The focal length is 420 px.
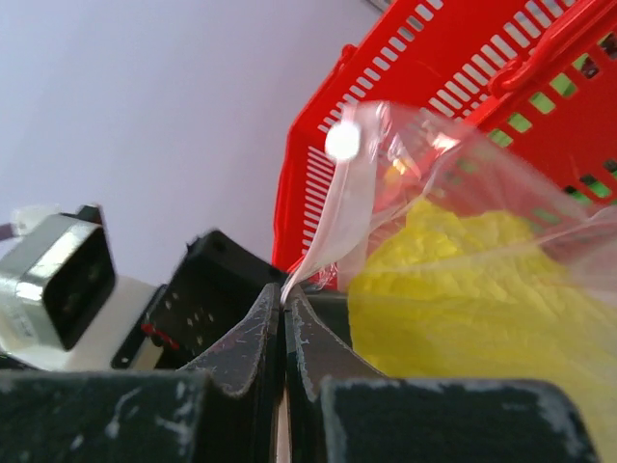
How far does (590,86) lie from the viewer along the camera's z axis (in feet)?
0.903

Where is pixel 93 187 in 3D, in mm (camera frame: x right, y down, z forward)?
(-346, -70, 656)

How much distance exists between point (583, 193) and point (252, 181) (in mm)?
525

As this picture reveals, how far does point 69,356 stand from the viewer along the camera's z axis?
0.574ft

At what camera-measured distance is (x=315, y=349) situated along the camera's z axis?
8.8 cm

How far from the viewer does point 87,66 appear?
0.636 m

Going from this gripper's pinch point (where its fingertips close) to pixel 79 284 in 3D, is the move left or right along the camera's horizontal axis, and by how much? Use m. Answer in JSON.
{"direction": "left", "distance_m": 0.087}

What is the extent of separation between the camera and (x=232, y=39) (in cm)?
71.9

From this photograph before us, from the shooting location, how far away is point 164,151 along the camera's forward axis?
69.3 cm

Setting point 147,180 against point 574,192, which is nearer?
point 574,192

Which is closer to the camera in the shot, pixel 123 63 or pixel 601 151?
pixel 601 151

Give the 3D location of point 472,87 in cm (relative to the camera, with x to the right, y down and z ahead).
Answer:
(22.2, -19.5, 57.1)

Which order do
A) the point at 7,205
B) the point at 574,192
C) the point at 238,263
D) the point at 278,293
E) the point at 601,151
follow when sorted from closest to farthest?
1. the point at 278,293
2. the point at 238,263
3. the point at 601,151
4. the point at 574,192
5. the point at 7,205

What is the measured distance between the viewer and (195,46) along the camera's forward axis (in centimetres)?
69.5

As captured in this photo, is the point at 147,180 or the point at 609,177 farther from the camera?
the point at 147,180

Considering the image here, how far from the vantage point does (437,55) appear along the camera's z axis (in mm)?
545

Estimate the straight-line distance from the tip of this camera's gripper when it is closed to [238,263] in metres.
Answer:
0.075

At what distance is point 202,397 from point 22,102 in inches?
29.21

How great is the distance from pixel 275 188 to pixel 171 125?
211 millimetres

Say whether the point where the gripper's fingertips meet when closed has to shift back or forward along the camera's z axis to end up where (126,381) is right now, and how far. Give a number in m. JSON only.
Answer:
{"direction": "back", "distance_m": 0.116}

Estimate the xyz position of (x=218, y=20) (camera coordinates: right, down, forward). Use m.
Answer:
(-0.155, -0.359, 0.706)

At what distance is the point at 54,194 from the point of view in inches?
25.05

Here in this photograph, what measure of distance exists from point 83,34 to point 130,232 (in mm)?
317

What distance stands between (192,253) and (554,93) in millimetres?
252

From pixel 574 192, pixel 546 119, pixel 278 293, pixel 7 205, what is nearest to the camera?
pixel 278 293

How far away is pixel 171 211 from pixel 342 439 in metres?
0.716

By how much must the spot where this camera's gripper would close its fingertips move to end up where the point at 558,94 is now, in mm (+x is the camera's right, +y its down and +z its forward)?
(173, -112, 129)
